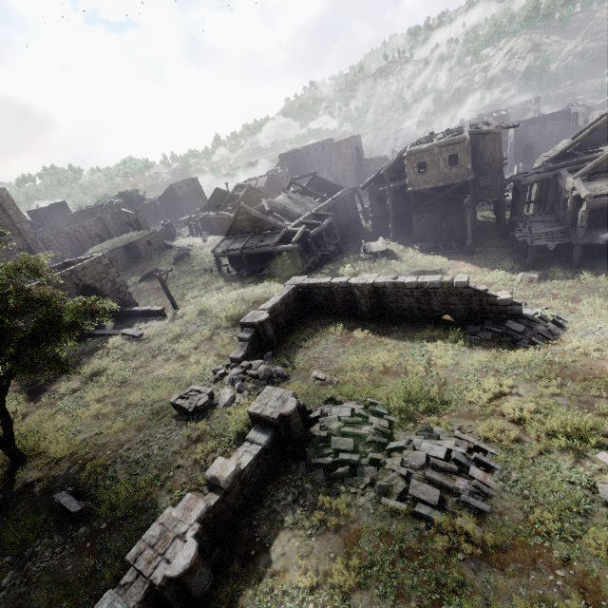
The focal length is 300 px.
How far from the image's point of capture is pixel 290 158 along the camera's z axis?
6862 cm

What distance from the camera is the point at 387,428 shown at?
35.1 feet

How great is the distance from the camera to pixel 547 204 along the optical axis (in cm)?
2556

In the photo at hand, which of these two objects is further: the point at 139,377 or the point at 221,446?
the point at 139,377

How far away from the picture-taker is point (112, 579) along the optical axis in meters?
8.00

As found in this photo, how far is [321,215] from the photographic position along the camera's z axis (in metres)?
31.5

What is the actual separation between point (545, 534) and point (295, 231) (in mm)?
25778

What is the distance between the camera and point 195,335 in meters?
19.8

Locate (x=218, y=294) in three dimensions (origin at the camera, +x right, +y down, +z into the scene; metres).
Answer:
(-7.07, -0.75, 25.27)

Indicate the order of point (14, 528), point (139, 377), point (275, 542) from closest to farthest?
point (275, 542)
point (14, 528)
point (139, 377)

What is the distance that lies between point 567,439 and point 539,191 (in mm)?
28981

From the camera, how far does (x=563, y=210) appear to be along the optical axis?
21.3 metres

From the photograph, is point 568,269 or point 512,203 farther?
point 512,203

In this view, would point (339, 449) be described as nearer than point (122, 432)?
Yes

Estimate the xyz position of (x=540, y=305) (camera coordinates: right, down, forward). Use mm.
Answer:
(12740, 77, 16406)

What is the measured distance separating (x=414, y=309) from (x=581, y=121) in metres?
54.2

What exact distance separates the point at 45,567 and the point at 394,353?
1401 cm

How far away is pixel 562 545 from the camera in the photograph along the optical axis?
20.7ft

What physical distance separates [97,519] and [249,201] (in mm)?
41996

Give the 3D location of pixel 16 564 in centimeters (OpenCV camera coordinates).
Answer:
(-828, 751, 876)

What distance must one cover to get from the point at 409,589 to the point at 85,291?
32.1 meters

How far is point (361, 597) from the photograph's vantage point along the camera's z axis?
6.44 m

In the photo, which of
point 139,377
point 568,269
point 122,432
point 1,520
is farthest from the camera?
point 568,269
